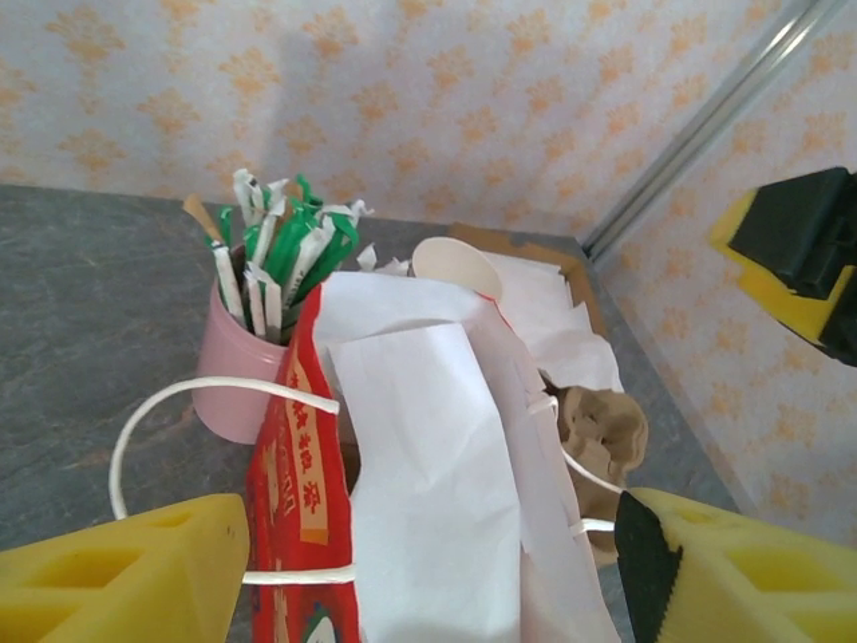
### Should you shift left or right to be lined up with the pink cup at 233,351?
left

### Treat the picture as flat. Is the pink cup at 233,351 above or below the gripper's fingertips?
above

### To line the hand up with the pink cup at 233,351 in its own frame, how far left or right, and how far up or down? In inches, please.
5.5 inches to the left and 4.4 inches down

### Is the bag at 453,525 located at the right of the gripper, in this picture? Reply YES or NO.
YES

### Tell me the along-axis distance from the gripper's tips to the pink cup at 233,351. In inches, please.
10.2 inches

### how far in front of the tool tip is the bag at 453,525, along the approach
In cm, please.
14.4 centimetres

